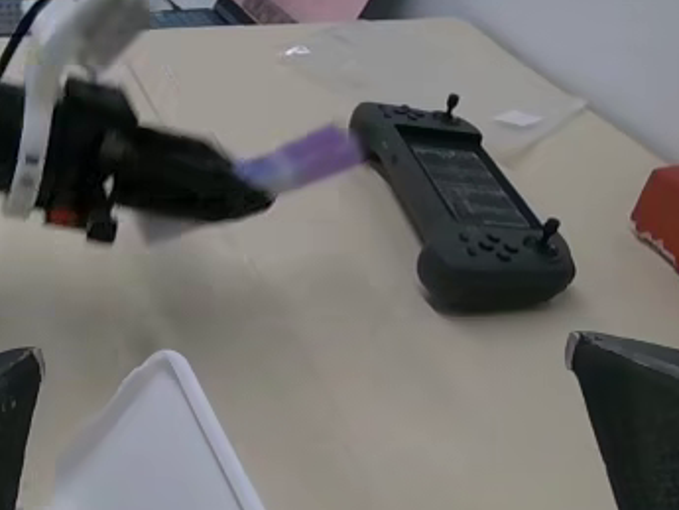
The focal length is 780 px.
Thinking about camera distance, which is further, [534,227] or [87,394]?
[534,227]

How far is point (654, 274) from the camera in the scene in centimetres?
53.9

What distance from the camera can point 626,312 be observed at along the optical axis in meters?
0.501

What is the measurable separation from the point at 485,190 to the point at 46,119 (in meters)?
0.305

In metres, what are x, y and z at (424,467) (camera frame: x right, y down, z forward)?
(0.039, 0.100, 0.368)

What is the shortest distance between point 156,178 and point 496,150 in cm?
35.1

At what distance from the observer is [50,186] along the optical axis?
13.15 inches

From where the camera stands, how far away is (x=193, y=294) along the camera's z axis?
432 mm

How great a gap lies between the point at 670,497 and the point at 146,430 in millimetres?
220

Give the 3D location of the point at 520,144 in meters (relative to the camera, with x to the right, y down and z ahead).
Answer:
(0.144, -0.089, 0.655)

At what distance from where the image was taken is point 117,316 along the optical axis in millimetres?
404

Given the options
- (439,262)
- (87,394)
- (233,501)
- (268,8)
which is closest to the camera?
(233,501)

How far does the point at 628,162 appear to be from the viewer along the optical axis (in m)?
0.669

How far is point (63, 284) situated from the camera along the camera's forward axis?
0.414 meters

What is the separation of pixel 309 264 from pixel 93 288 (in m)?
0.133

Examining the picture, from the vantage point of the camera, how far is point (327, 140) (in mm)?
421

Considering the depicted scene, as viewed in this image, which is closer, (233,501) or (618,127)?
(233,501)

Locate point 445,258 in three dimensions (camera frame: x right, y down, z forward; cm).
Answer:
(5.8, 0.2, 44.5)

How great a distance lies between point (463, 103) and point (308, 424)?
0.412 metres

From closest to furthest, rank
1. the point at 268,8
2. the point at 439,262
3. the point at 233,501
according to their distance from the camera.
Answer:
the point at 233,501 → the point at 439,262 → the point at 268,8

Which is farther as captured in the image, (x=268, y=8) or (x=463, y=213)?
(x=268, y=8)

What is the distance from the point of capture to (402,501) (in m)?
0.349

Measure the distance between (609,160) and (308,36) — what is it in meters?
0.314
